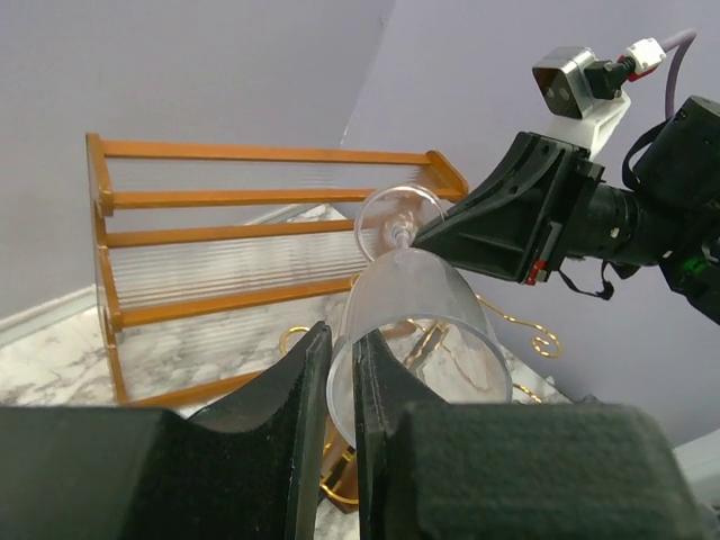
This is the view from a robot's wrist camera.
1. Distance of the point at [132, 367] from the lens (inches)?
24.0
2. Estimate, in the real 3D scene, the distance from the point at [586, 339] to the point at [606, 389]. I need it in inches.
4.6
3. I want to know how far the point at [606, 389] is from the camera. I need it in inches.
34.1
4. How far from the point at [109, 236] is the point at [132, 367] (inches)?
7.3
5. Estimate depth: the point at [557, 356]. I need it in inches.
34.5
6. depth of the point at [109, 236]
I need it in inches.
21.8
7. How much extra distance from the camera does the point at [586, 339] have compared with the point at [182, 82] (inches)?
10.7
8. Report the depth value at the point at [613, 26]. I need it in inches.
25.3
